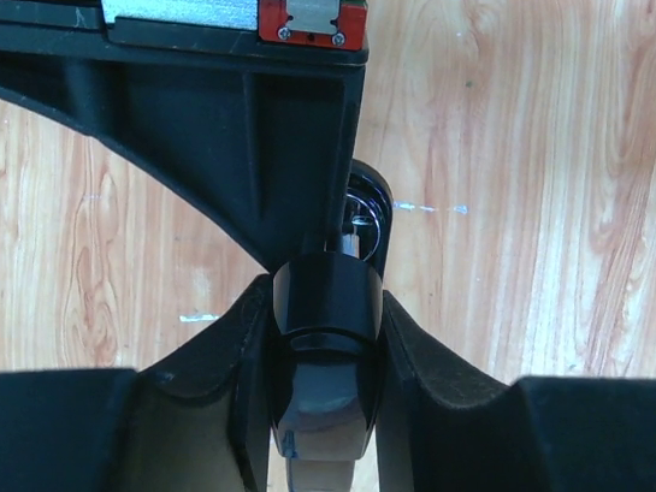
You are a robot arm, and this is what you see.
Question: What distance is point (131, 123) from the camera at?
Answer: 11.5 centimeters

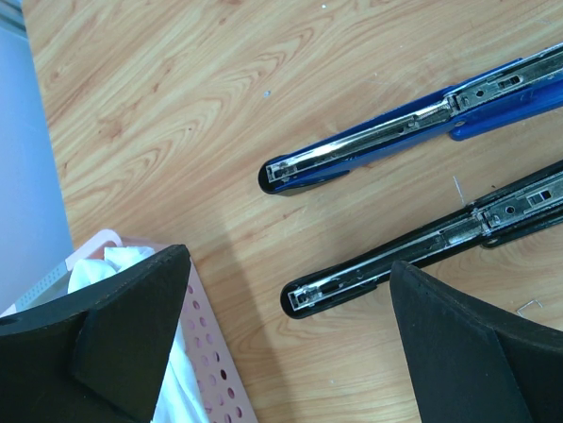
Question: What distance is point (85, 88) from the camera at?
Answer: 44.0 centimeters

